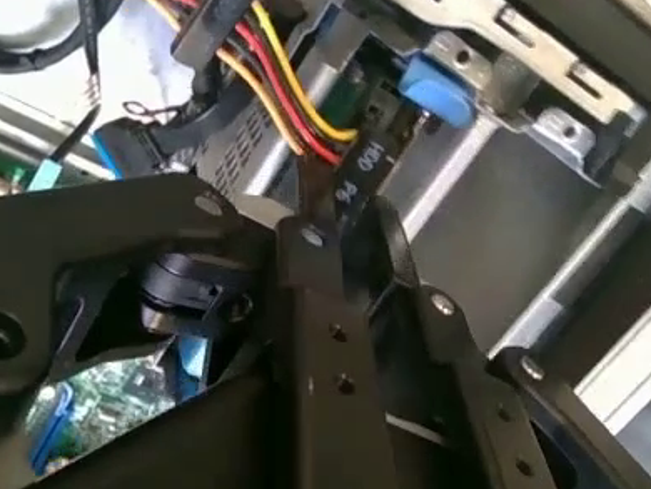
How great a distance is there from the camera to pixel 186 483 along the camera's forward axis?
0.223 feet

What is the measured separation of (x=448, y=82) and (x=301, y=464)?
0.10m

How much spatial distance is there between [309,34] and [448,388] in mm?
102

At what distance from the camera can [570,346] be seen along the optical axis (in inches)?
7.18

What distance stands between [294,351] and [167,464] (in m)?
0.02

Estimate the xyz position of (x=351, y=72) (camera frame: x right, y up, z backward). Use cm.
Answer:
(0.6, 4.1, -15.8)

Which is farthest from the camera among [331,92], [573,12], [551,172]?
[551,172]

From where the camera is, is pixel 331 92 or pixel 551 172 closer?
pixel 331 92

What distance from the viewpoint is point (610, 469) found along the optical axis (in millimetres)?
99

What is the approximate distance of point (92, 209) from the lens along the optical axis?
3.64 inches

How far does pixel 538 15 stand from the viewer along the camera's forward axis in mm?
135

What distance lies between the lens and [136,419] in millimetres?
369

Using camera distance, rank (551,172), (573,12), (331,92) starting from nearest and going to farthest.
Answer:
1. (573,12)
2. (331,92)
3. (551,172)

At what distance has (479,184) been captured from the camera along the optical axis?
25.3cm

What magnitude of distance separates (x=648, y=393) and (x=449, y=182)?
15.16 inches

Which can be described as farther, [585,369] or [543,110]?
[585,369]

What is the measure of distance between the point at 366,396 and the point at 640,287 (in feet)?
0.40

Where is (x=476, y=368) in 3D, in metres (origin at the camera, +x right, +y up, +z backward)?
(0.023, -0.019, -0.100)

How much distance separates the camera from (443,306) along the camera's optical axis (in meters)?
0.12

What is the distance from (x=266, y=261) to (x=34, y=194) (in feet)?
0.12

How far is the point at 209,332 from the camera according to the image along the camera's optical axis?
10.9 centimetres

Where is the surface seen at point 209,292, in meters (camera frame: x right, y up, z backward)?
(-0.018, -0.008, -0.105)

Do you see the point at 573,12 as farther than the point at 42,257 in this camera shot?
Yes
